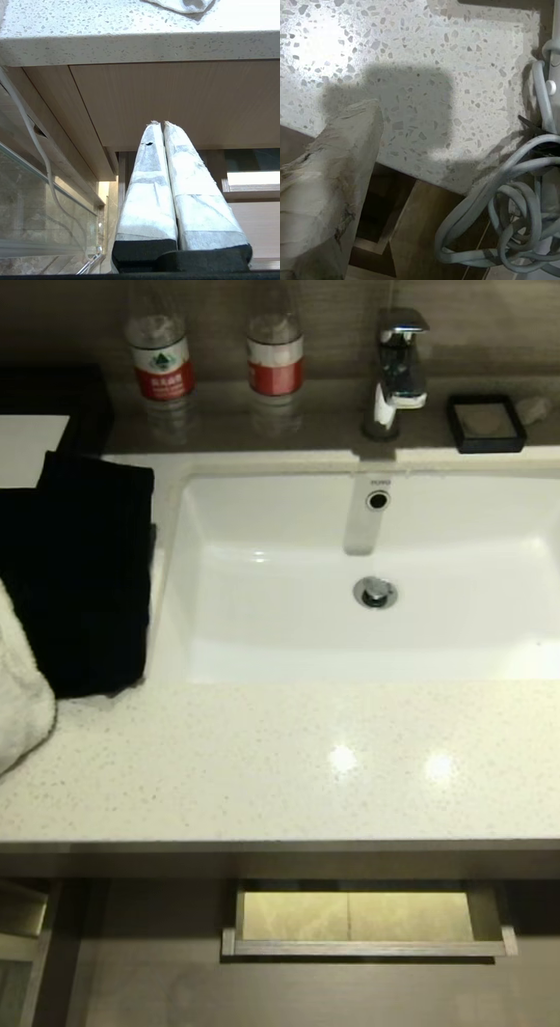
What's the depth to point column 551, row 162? ~18.4cm
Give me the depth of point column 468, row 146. ~21.9cm
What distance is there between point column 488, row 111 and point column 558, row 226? ~7.9cm
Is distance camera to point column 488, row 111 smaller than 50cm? yep
